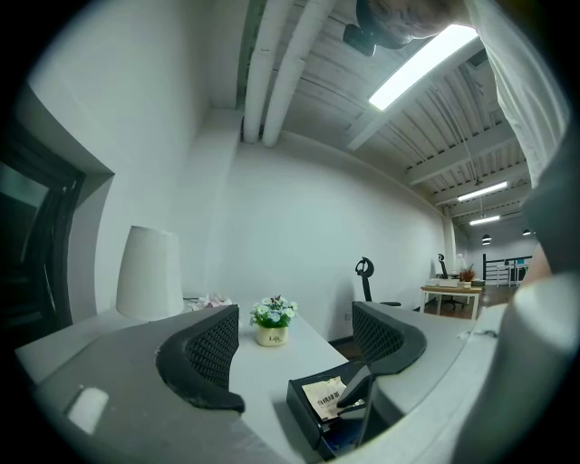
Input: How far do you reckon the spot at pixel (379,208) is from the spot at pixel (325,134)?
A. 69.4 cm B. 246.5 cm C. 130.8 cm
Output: C
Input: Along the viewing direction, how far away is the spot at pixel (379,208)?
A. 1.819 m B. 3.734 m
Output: A
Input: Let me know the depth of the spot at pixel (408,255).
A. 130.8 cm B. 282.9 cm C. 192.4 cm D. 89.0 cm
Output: C
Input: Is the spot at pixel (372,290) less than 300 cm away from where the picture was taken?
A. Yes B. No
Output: A
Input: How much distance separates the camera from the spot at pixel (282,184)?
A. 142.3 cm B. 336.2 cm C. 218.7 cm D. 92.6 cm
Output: A
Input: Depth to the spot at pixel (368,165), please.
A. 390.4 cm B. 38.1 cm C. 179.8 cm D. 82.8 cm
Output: C
